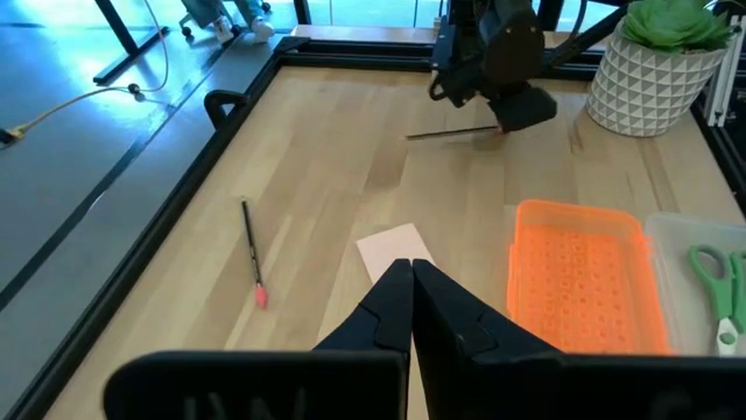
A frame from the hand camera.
Relative to the pencil at column 262, row 298, does the gripper go away from or toward it when sliding slightly left in the camera's view?
Answer: toward
A speaker who always confuses left and right asks for 'the right one' of the green-handled scissors at column 724, row 284 and the pencil at column 262, row 298 in this picture. Which do they actually want, the green-handled scissors at column 724, row 284 or the pencil at column 262, row 298?
Answer: the pencil
Suppose the green-handled scissors at column 724, row 284 moved straight down the image without any sideways drift. Would it end up in the left half of the frame?
Answer: no
